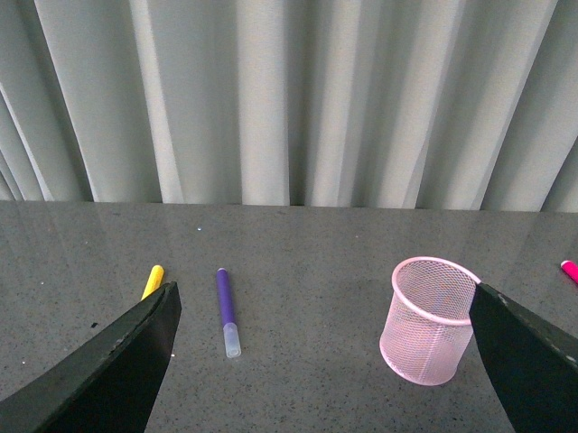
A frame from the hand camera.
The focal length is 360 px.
[request] How deep is the dark purple pen at pixel x=226, y=299 relative to the fingertips, in the gripper's pointing direction? Report lengths in cm. Reply in plain English.
[reply] The axial distance from the jaws to the dark purple pen at pixel x=226, y=299 is 25.2 centimetres.
[request] how much to nudge the hand left or right for the yellow pen at pixel x=155, y=277
Report lengths in cm. Reply in plain English.
[reply] The side offset from the fingertips to the yellow pen at pixel x=155, y=277 works out to 18.0 centimetres to the left.
[request] Give the sideways, vertical and forward/back distances from the fingertips to the cup. Report lengths in cm. Reply in plain English.
[reply] Your fingertips get to the cup if you move the hand 11.5 centimetres to the right, 17.3 centimetres down and 14.9 centimetres forward.
[request] Alignment to the dark purple pen at pixel x=226, y=299, two components please: lateral and vertical. Report lengths in cm. Reply in plain English.
[reply] The end effector points straight at the dark purple pen at pixel x=226, y=299 after shifting 8.4 centimetres to the left and 22.9 centimetres down.
